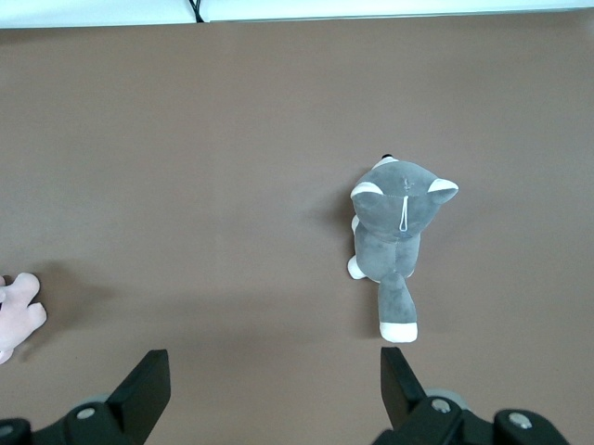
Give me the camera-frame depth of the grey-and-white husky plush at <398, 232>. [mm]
The grey-and-white husky plush at <398, 232> sits about 488 millimeters away.
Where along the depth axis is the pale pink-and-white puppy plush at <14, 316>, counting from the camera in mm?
Approximately 549 millimeters.
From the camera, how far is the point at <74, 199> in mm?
614 millimeters, roughly.
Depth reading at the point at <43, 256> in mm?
Approximately 609 millimeters.
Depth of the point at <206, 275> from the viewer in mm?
Around 613 millimeters.
